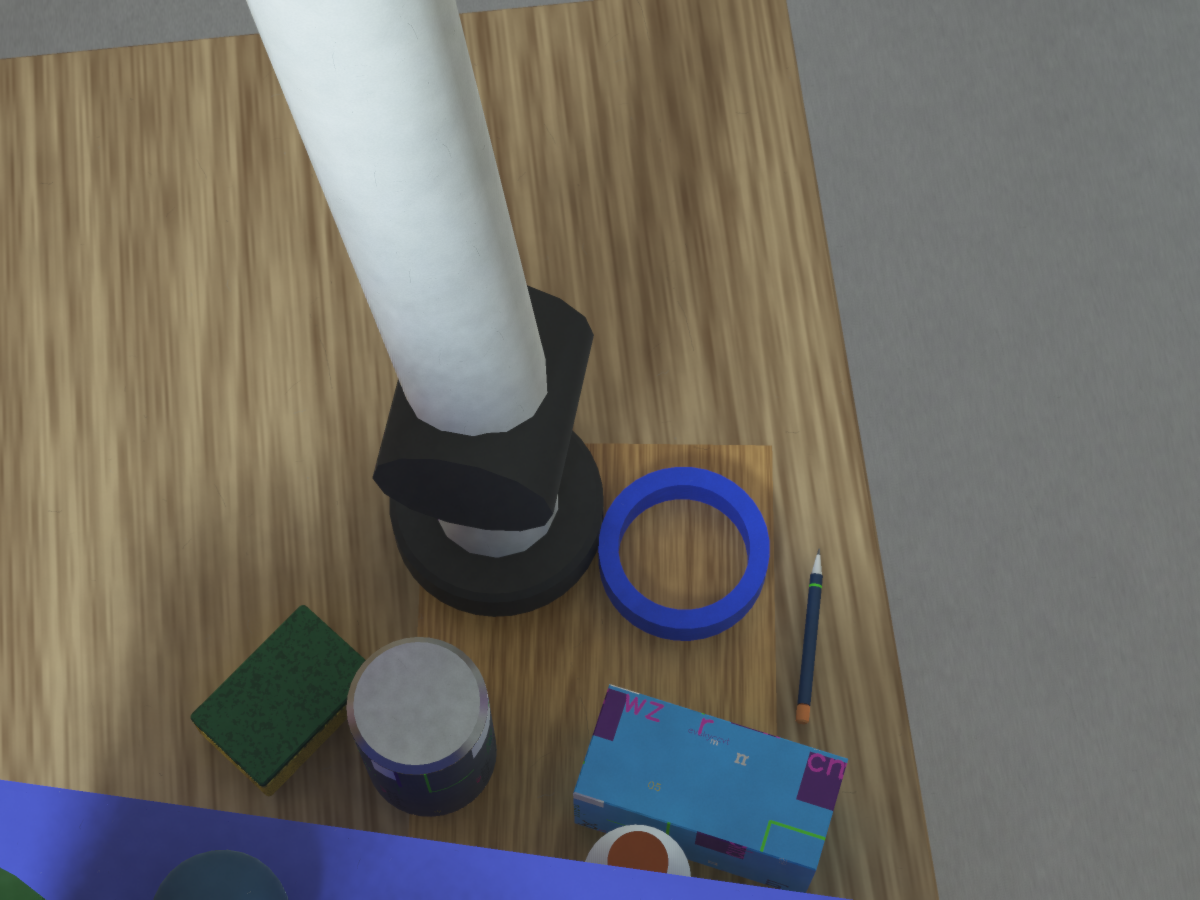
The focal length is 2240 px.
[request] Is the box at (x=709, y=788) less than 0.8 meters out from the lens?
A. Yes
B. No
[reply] B
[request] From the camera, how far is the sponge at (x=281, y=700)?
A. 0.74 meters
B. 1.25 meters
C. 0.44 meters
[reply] B
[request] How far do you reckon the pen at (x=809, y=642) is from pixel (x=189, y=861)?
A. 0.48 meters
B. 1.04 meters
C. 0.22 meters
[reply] A
